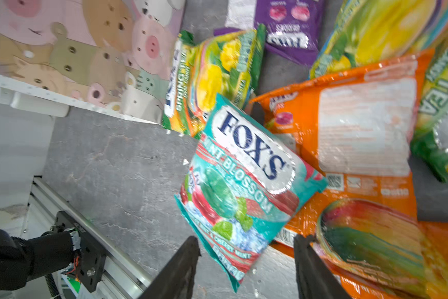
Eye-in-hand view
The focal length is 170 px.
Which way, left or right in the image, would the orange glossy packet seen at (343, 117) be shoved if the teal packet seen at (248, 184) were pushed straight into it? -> right
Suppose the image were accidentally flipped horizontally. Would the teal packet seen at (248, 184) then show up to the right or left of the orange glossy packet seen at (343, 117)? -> right
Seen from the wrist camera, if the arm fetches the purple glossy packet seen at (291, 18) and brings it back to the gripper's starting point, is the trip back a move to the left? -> yes
